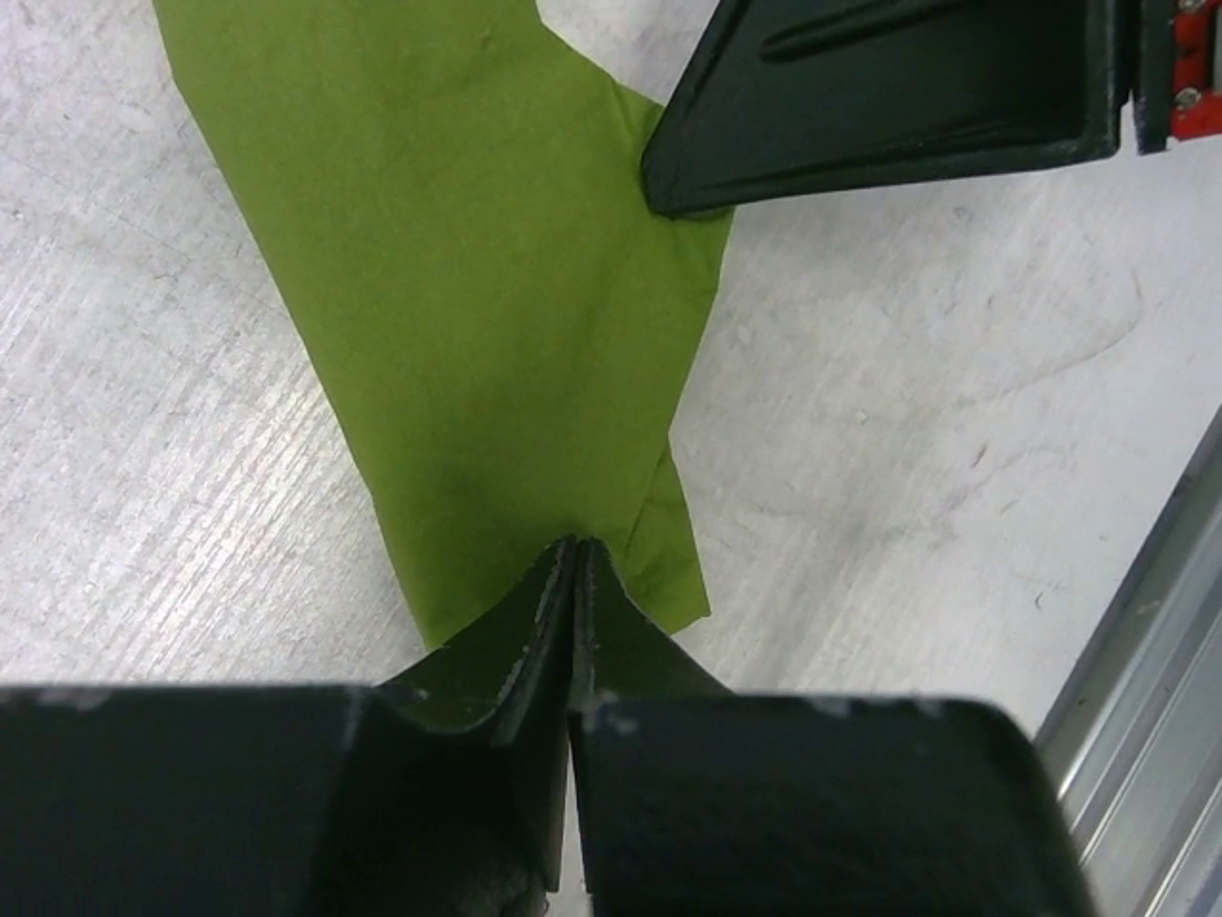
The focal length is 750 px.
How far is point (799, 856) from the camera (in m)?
0.029
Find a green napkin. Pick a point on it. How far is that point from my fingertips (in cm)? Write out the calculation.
Where the fingertips would meet: at (581, 553), depth ≈ 14.9 cm
Green napkin: at (426, 157), depth ≈ 13.6 cm
Ahead = object depth - fingertip depth = 13.6 - 14.9 = -1.3 cm
Right of the fingertips ≈ -2.8 cm
Down from the fingertips ≈ -7.3 cm
Total distance = sqrt(ahead^2 + right^2 + down^2) = sqrt((-1.3)^2 + (-2.8)^2 + (-7.3)^2) = 7.9 cm
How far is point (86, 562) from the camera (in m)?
0.140
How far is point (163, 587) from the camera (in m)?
0.143
